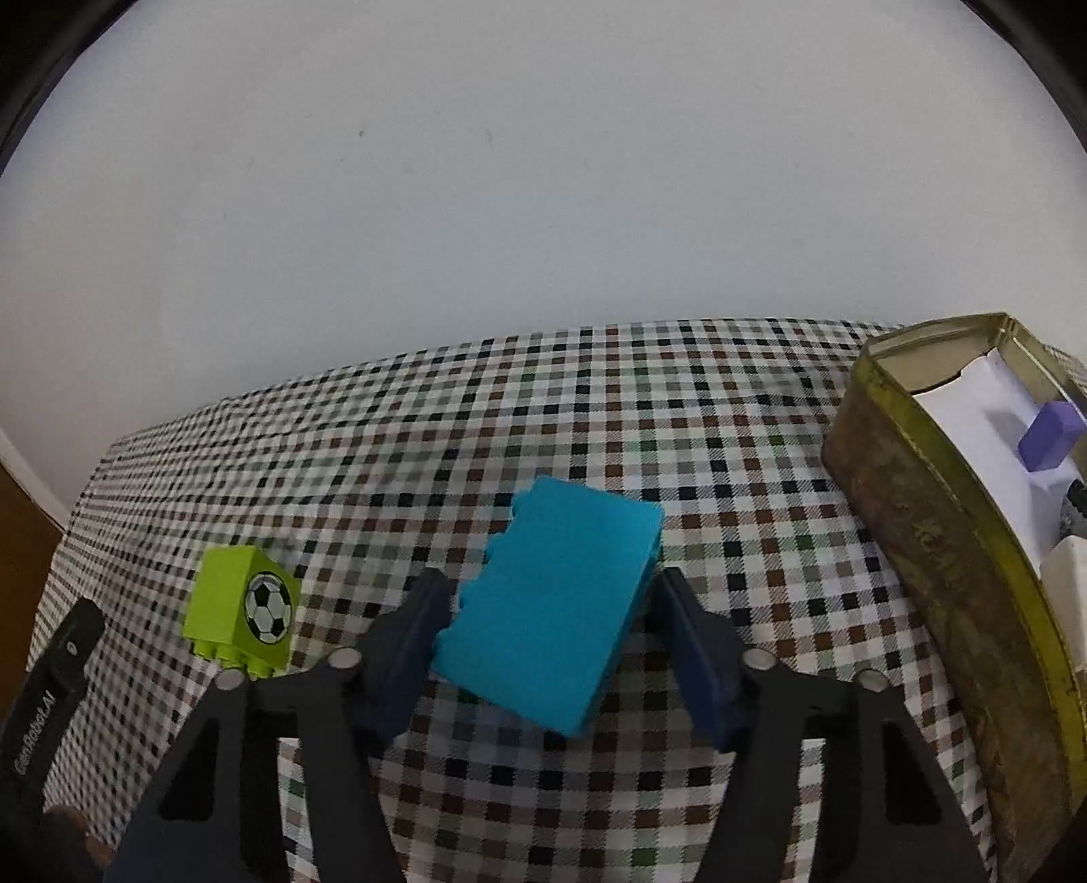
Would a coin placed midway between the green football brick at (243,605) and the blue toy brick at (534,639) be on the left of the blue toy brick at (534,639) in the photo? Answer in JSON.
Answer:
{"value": "yes"}
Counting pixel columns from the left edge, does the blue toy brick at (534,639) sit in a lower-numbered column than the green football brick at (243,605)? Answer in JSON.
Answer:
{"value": "no"}
